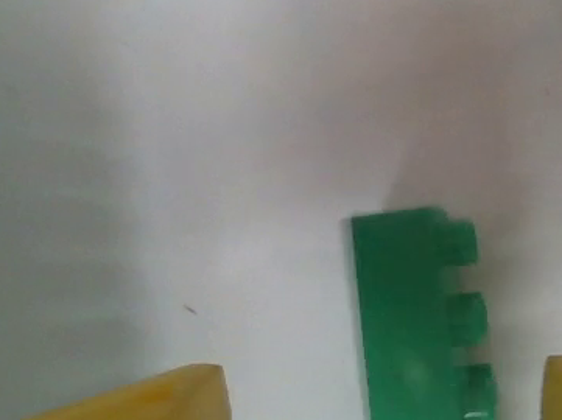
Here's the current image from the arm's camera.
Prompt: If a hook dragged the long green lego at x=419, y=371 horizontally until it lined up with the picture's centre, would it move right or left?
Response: left

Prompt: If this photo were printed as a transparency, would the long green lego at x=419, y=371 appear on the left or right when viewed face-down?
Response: left

